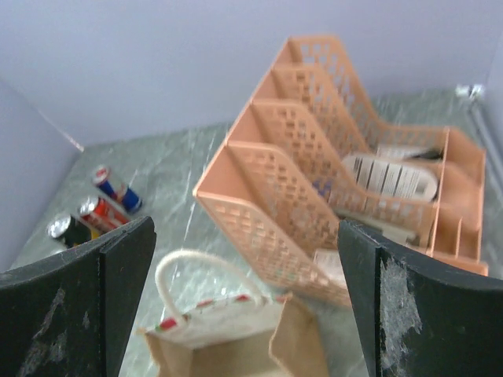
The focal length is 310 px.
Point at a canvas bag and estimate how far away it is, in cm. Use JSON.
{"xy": [255, 335], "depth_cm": 48.4}
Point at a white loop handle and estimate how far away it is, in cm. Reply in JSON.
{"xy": [181, 254], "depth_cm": 33.3}
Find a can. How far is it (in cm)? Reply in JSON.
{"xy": [105, 180], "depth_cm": 67.7}
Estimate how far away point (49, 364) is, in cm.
7.3
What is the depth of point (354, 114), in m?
0.564
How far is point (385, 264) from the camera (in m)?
0.098
